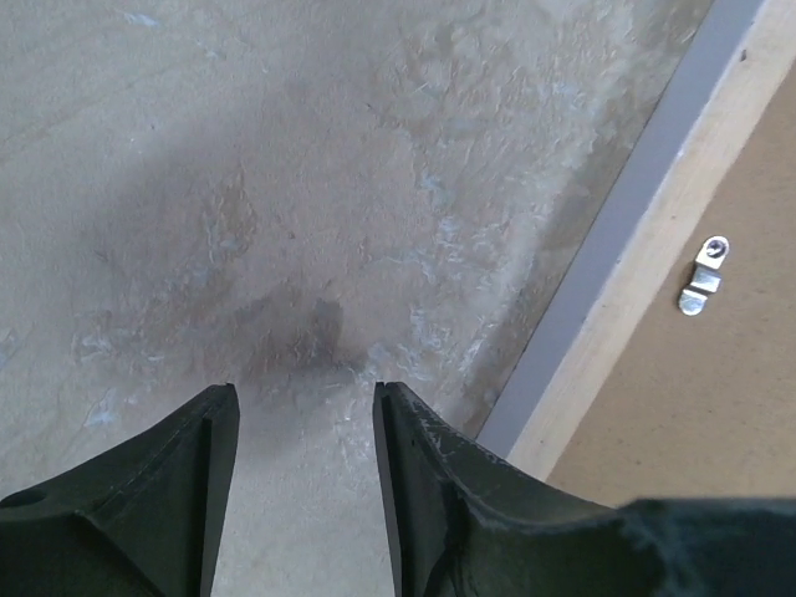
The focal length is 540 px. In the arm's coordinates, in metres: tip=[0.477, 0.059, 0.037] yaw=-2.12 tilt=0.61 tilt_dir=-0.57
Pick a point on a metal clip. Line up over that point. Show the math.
Metal clip: pixel (703, 276)
Spot straight below the gripper: (310, 372)
Error right in the image ≈ 0.120 m
Error up in the image ≈ 0.030 m
Image right, in the arm's axes = (cos(yaw), sin(yaw)) = (cos(-2.12), sin(-2.12)) = (-0.522, -0.853)
Image up, in the arm's axes = (-sin(yaw), cos(yaw)) = (0.853, -0.522)
Move = error right * image right + error up * image up = 0.120 * (-0.522, -0.853) + 0.030 * (0.853, -0.522) = (-0.037, -0.118) m
Target = tip + move = (0.477, 0.059) + (-0.037, -0.118) = (0.440, -0.059) m
Distance to move = sqrt((-0.037)^2 + (-0.118)^2) = 0.124 m
Lined up already (within 0.02 m)? 0.124 >= 0.02, so no
